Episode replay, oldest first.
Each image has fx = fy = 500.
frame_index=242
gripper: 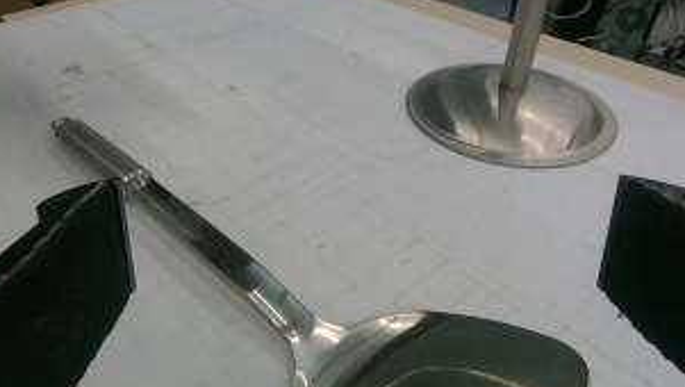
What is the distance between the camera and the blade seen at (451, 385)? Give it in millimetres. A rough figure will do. 198 mm
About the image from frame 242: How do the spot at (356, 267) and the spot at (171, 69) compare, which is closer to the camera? The spot at (356, 267)
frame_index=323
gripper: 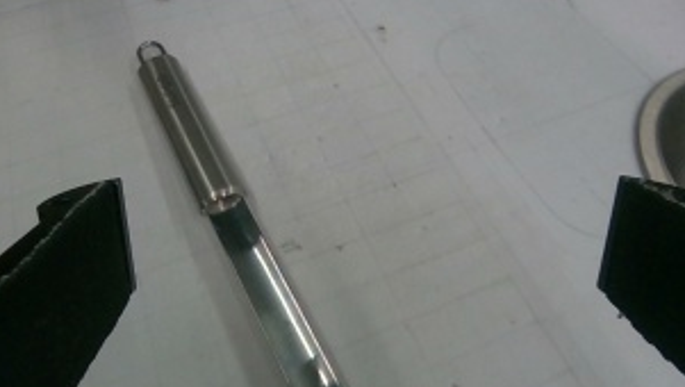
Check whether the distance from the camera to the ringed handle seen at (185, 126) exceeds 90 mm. Yes
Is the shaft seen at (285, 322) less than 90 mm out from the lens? No
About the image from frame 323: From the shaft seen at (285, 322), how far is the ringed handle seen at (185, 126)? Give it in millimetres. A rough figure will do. 101 mm
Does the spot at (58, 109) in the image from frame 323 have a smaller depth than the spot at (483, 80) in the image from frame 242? Yes
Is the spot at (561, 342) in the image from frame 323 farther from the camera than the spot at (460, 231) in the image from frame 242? No
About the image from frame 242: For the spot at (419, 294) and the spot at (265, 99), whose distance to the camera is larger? The spot at (265, 99)
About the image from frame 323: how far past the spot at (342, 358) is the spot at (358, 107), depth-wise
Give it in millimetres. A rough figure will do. 66 mm
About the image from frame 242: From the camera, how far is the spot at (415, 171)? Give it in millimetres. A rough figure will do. 312 mm
